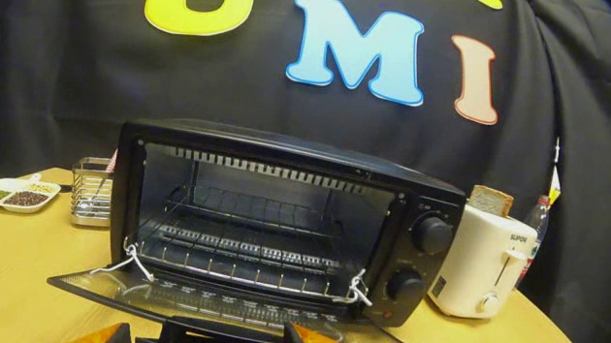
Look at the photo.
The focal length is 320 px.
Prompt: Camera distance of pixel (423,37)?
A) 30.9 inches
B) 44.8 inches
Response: A

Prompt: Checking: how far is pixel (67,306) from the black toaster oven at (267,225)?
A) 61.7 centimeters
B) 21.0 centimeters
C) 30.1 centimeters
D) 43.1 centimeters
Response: C

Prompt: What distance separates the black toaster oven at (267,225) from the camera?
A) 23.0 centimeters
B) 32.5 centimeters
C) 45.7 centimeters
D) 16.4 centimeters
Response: C

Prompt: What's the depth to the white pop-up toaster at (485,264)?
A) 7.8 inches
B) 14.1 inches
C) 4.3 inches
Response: B

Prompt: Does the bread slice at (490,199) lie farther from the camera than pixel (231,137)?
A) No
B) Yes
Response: B

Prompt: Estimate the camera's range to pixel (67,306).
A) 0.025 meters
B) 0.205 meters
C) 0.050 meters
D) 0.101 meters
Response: B

